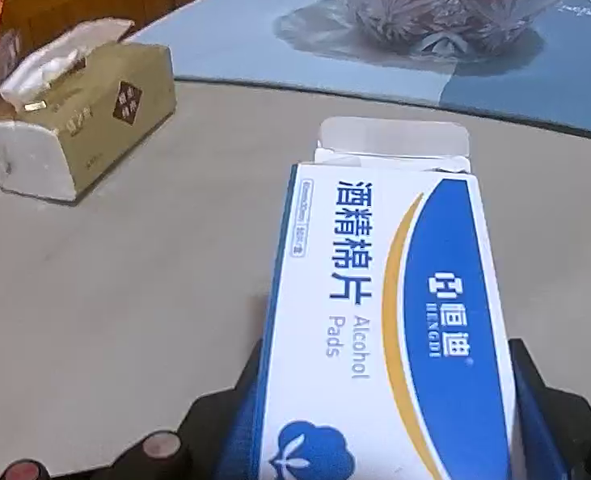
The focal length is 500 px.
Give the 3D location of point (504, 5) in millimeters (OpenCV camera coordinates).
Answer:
(157, -186, 334)

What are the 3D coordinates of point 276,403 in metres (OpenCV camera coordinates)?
(-0.005, 0.034, 0.099)

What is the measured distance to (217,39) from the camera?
473 millimetres

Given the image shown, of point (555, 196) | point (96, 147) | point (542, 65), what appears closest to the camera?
point (555, 196)

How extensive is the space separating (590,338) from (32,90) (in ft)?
1.056

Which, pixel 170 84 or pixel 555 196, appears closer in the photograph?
pixel 555 196

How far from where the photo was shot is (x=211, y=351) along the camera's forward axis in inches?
7.88

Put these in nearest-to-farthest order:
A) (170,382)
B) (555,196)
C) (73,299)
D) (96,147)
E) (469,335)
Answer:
(469,335)
(170,382)
(73,299)
(555,196)
(96,147)

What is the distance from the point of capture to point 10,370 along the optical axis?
19.9 centimetres

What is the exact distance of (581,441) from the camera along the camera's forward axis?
7.2cm

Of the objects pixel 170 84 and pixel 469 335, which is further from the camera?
pixel 170 84

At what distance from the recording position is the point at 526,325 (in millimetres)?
191

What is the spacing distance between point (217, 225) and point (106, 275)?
0.064m

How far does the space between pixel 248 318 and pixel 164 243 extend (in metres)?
0.070

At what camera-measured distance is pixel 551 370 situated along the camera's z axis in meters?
0.173

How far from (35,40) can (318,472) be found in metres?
1.021

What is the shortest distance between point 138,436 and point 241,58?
34.5 cm

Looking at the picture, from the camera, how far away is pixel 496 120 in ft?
1.056

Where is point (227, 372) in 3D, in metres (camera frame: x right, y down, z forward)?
(-0.028, 0.052, 0.192)

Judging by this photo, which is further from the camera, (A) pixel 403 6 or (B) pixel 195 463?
(A) pixel 403 6

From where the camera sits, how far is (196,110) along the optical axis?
1.181 ft

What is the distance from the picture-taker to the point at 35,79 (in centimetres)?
26.0

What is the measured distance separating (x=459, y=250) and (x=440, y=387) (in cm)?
3.9
